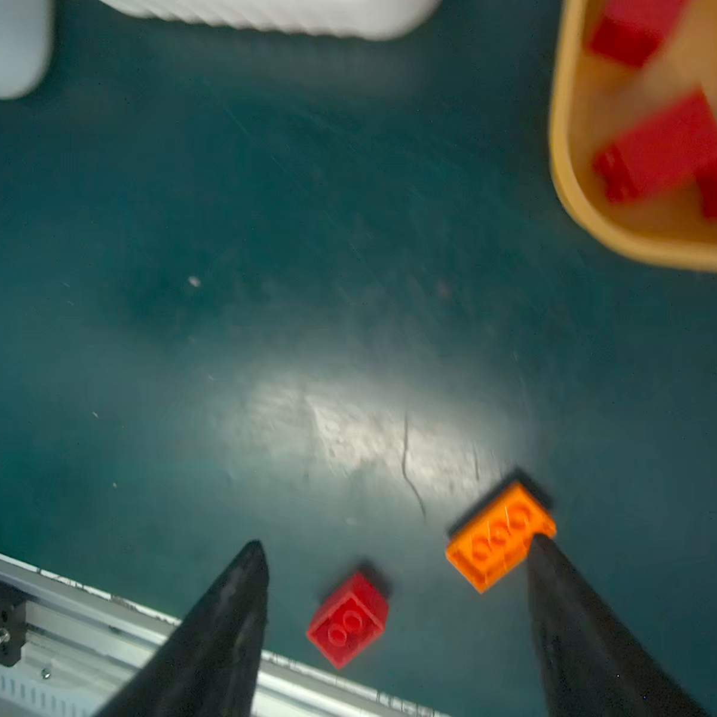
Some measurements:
Given the gripper's current pointing direction, how far ahead of the fingertips is the yellow container at (618,242)?
=> ~10.0 cm
by how far is the yellow container at (618,242) above or below the gripper axis in the wrist cam image
=> up by 5.0 cm
Is the yellow container at (618,242) located on the left relative to the gripper in this image?
=> no
